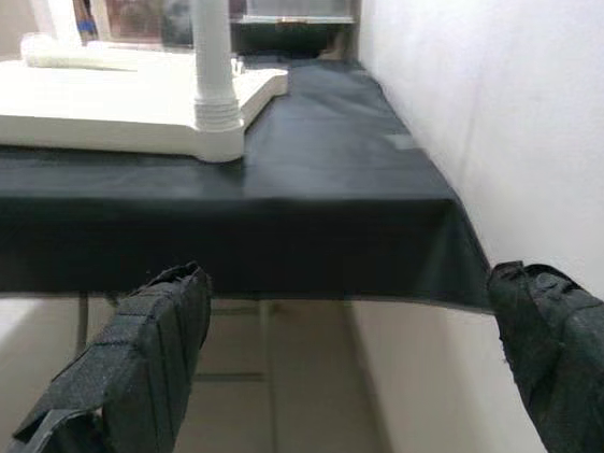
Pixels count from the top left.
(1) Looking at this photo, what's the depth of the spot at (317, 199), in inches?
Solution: about 18.6 inches
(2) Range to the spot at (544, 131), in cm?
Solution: about 37.3 centimeters
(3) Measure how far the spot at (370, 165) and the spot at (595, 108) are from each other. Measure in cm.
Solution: about 26.5 centimeters
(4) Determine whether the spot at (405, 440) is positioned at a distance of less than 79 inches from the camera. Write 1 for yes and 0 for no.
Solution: 1
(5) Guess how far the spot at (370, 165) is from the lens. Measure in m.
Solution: about 0.545 meters
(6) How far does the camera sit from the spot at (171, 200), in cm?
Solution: about 46.9 centimeters
